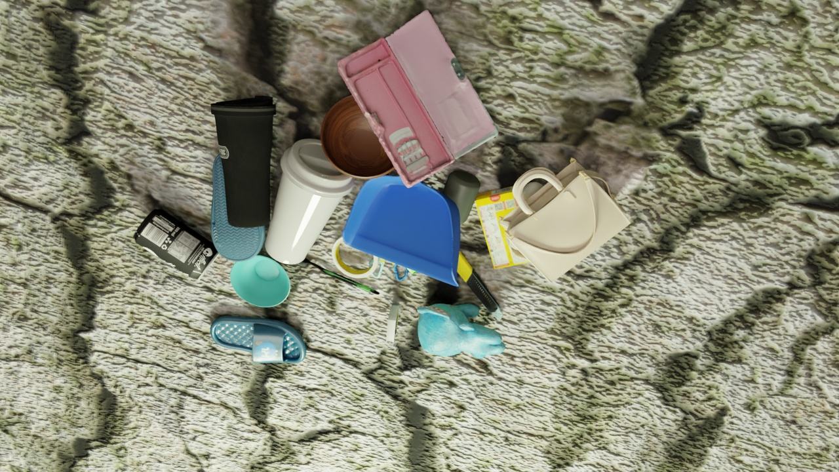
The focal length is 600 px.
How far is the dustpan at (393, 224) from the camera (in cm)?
105.3
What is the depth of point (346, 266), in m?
1.16
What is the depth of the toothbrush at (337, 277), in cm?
121.1
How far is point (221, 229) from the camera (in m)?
1.10
